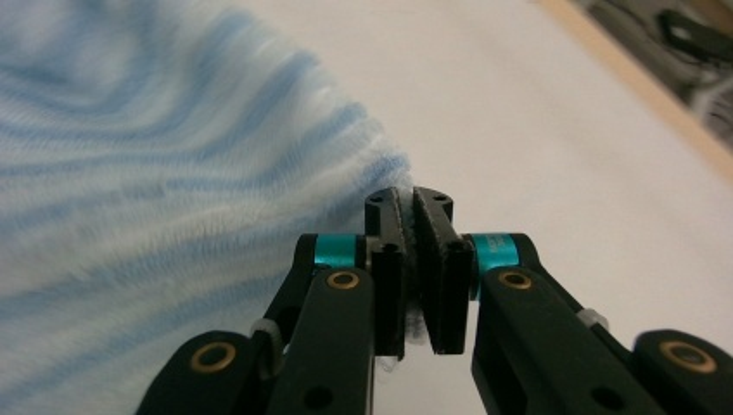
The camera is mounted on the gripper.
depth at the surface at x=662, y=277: 17.8 centimetres
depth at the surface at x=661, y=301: 17.2 centimetres
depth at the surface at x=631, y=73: 23.9 centimetres
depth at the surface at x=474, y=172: 16.6 centimetres
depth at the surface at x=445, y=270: 7.6 centimetres
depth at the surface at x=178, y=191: 10.5 centimetres
